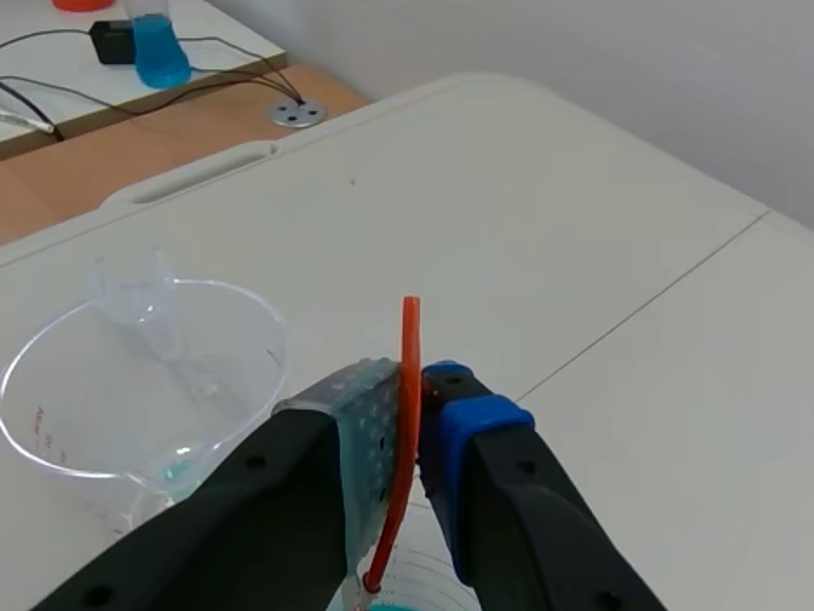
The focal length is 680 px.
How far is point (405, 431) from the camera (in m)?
0.122
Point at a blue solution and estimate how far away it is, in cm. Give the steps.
Pixel: (160, 56)
Endpoints: (136, 57), (180, 45)
Span in the image = √((180 − 136)² + (57 − 45)²) = 46 px
Physical span ≈ 5.9 cm
Depth = focal length × physical span / span in the image = 680 × 5.9 / 46 = 87.2 cm
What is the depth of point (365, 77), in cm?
92.7
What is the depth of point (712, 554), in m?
0.301
